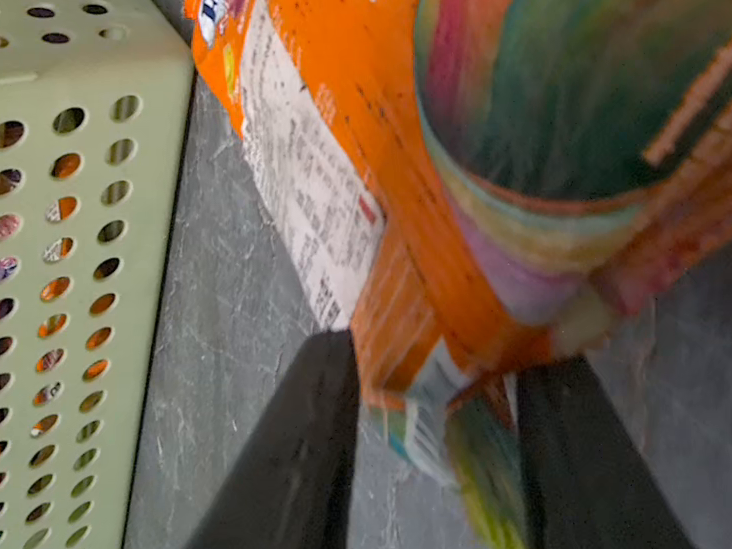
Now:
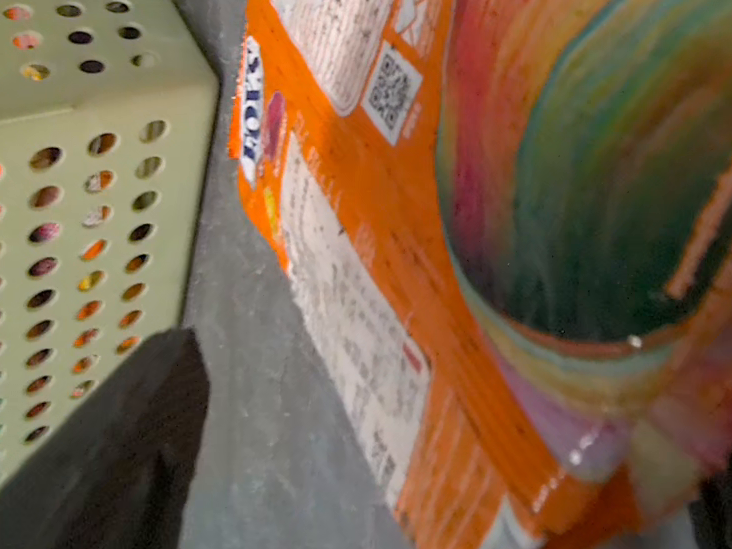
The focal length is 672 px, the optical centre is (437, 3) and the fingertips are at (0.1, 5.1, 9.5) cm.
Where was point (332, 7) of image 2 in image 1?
out of view
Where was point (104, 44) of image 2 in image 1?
[67, 18]
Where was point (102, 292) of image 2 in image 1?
[67, 304]
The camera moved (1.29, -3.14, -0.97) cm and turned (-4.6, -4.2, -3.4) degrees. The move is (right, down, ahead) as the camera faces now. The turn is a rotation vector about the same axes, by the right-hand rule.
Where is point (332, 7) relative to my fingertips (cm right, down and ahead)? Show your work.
In image 1: out of view, so can't triangulate
Depth ≈ 12.0 cm
Right of the camera = (x - centre x) * depth / focal length = (332 - 437) * 12.0 / 672 = -1.9 cm
Down from the camera = (y - centre y) * depth / focal length = (7 - 3) * 12.0 / 672 = 0.1 cm
From the fingertips = (right, down, depth) - fingertips = (-1.9, 0.1, 12.0) - (0.1, 5.1, 9.5) = (-2.0, -5.0, 2.5) cm
Is that point where the fingertips would close? no
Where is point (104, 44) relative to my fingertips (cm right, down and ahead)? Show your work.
In image 1: (67, 18)
Lens distortion: small
Corrected for the turn = (67, 18) rotated by (4.6, 4.2, 3.4) degrees = (129, -55)
Parallax in y = -55 - 44 = -99 px
Pixels from centre = -55 - 3 = -58 px
Depth = (focal length * move down - pixels from centre * move ahead) / parallax = (672 * (-3.14) - (-58) * (-0.97)) / (-99) = (-2110.08 - 56.26) / (-99) = -2166.34 / (-99) = 21.9 cm
Right of the camera = (x - centre x) * depth / focal length = (104 - 437) * 21.9 / 672 = -10.9 cm
Down from the camera = (y - centre y) * depth / focal length = (44 - 3) * 21.9 / 672 = 1.3 cm
From the fingertips = (right, down, depth) - fingertips = (-10.9, 1.3, 21.9) - (0.1, 5.1, 9.5) = (-11.0, -3.8, 12.4) cm
Is that point where the fingertips would close? no
